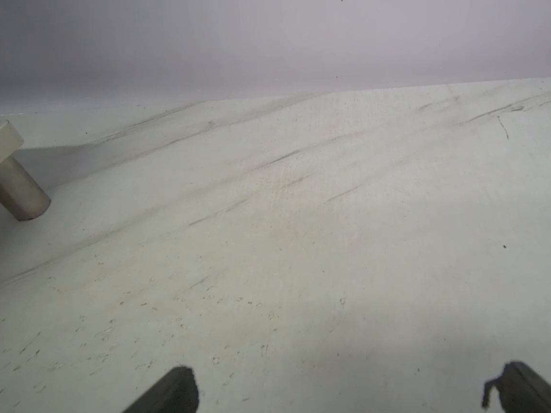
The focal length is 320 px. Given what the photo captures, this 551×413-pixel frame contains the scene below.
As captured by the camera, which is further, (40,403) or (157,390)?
(40,403)

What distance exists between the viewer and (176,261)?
236 millimetres

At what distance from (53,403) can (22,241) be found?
13.5 cm

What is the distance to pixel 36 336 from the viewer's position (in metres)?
0.219

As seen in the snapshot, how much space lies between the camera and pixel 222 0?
1.176 ft

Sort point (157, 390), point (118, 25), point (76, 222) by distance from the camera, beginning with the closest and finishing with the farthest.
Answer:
point (157, 390), point (76, 222), point (118, 25)

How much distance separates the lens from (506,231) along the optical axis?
0.636 feet

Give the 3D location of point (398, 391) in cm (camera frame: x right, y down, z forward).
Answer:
(5.9, 8.3, 14.8)

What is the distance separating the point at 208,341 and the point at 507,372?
0.493 ft

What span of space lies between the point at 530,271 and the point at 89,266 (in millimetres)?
286

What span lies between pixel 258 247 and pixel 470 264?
0.140 m

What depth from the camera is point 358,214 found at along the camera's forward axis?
0.759 ft

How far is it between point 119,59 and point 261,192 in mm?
275

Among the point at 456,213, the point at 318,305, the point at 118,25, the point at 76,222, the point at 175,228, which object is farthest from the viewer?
the point at 118,25

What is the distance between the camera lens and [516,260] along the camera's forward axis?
0.583 ft

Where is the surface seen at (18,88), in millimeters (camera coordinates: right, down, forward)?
(-309, -137, 475)

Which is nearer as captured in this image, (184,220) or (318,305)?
(318,305)

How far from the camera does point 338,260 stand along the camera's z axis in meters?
0.208

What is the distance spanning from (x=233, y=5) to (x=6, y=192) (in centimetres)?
25.4

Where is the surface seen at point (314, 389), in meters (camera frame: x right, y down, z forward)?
(0.020, 0.083, 0.159)

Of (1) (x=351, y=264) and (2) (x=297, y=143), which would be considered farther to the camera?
(2) (x=297, y=143)

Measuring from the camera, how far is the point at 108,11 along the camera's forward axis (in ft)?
1.284

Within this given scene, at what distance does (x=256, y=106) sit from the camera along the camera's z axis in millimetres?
376
